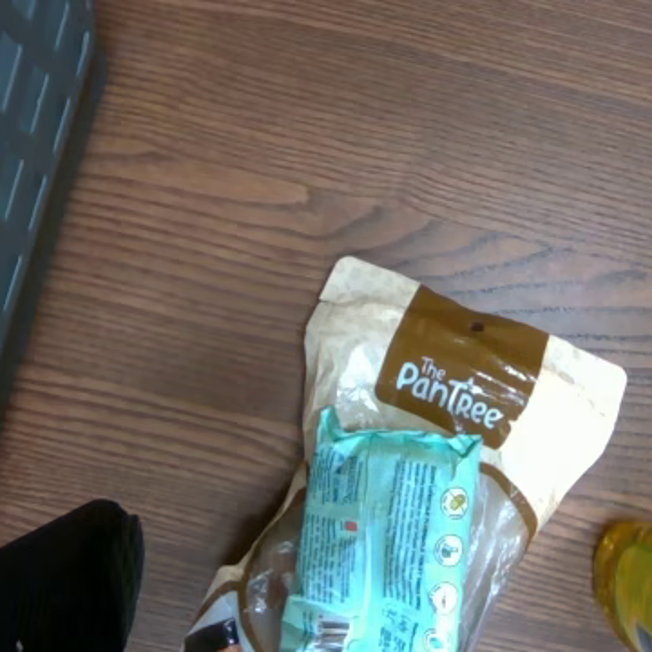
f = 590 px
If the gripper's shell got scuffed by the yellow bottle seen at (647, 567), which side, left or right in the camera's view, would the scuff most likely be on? right
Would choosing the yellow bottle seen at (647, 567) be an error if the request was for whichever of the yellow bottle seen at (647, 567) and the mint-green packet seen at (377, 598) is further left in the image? yes
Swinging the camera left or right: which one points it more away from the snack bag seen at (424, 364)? left
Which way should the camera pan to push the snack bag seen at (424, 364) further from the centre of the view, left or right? left
